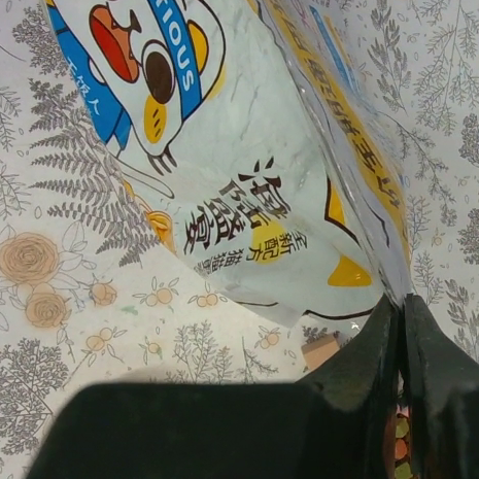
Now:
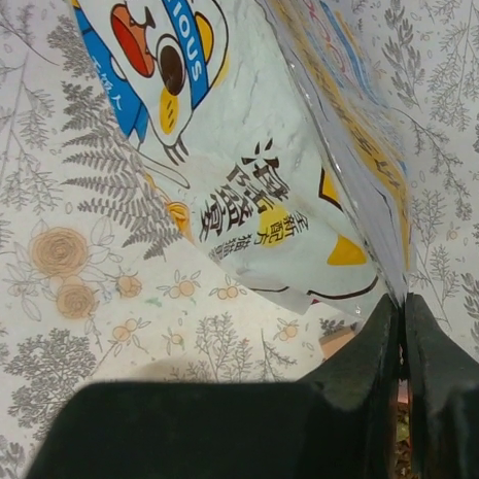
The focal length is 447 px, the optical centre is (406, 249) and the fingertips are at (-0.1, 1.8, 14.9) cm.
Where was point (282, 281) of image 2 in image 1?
[274, 297]
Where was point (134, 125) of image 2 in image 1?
[113, 130]
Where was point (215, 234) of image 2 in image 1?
[202, 247]
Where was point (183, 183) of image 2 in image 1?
[167, 193]
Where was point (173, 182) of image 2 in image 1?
[155, 191]
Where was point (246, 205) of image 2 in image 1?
[238, 219]
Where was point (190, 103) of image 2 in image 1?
[179, 114]
